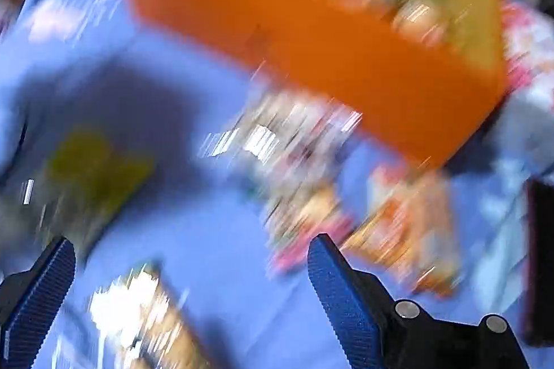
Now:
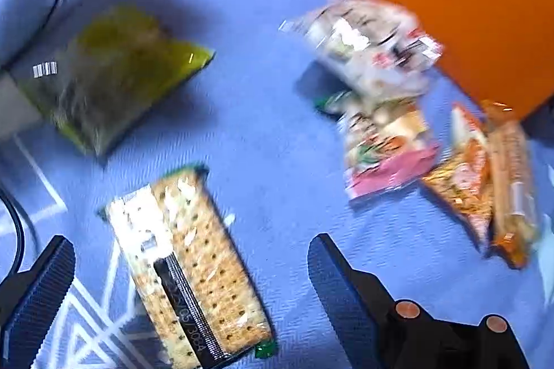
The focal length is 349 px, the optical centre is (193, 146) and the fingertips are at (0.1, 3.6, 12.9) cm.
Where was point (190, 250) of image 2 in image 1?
[156, 322]
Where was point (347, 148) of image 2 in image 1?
[268, 233]
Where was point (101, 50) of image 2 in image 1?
[67, 174]
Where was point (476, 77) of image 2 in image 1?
[397, 133]
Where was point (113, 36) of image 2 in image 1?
[76, 158]
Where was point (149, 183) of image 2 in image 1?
[120, 276]
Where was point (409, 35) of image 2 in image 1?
[315, 126]
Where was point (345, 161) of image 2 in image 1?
[267, 244]
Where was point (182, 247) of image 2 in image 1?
[150, 321]
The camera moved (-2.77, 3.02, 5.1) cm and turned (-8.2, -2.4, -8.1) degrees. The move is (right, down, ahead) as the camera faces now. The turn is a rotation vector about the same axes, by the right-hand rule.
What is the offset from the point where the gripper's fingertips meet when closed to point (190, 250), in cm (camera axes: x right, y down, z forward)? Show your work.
Same point in image 1: (156, 322)
Lens distortion: too large to triangulate
Depth ~ 15.3 cm
Right of the camera = (x - centre x) * depth / focal length = (190 - 193) * 15.3 / 349 = -0.1 cm
Down from the camera = (y - centre y) * depth / focal length = (250 - 146) * 15.3 / 349 = 4.6 cm
From the fingertips = (right, down, depth) - fingertips = (-0.1, 4.6, 15.3) - (0.1, 3.6, 12.9) = (-0.2, 1.0, 2.4) cm
Between the fingers? no
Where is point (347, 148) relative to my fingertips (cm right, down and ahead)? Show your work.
Same point in image 1: (268, 233)
Lens distortion: too large to triangulate
Depth ~ 16.7 cm
Right of the camera ~ 8.0 cm
Down from the camera ~ 0.1 cm
From the fingertips = (right, down, depth) - fingertips = (8.0, 0.1, 16.7) - (0.1, 3.6, 12.9) = (7.9, -3.5, 3.8) cm
Between the fingers? no
